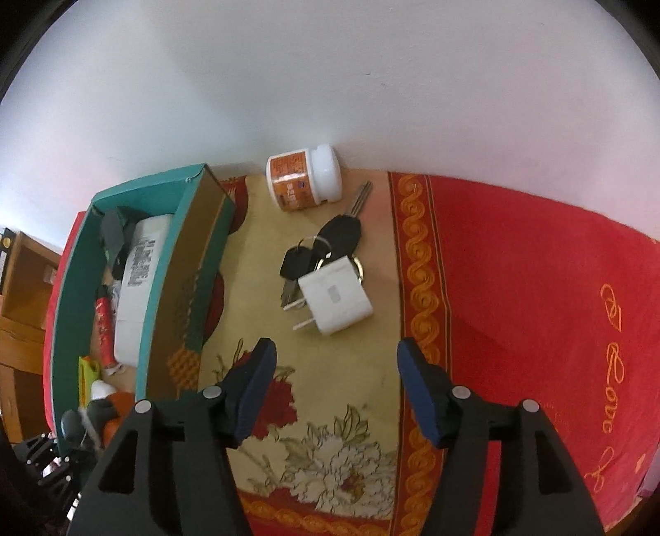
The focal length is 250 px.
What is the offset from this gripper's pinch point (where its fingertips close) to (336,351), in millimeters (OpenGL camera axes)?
(-1, -7, -14)

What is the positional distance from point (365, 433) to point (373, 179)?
0.553ft

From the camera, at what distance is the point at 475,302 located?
139 mm

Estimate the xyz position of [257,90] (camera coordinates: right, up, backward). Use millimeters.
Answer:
(-47, 112, -117)

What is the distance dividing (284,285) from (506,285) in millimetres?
145

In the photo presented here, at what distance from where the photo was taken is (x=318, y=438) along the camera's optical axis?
12.7cm

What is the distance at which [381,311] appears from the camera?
5.76 inches

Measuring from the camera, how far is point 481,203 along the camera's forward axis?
158 mm

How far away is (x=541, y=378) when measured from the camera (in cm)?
11.5

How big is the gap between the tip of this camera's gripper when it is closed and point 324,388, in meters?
0.030

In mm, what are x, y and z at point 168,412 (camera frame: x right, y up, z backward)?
(-54, -44, -60)

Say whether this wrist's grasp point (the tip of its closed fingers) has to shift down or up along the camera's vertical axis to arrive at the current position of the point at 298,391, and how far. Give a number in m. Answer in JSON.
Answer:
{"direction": "down", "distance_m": 0.031}

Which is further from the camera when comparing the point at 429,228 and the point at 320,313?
the point at 429,228

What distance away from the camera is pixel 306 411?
0.439 feet

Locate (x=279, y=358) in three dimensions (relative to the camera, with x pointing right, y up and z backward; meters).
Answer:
(-0.034, -0.050, -0.146)

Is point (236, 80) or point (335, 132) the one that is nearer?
point (236, 80)

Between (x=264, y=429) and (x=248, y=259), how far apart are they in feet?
0.375

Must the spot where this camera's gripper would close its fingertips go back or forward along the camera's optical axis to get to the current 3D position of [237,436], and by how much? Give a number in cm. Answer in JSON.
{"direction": "back", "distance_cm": 7.0}

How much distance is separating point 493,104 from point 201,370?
0.250 m

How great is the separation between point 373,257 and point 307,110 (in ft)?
0.338

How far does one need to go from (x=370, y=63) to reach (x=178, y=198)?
159 millimetres

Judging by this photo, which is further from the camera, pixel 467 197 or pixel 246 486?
pixel 467 197

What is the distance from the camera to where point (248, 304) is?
0.160 m

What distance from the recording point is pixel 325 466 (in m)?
0.121

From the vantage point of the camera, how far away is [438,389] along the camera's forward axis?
0.246ft
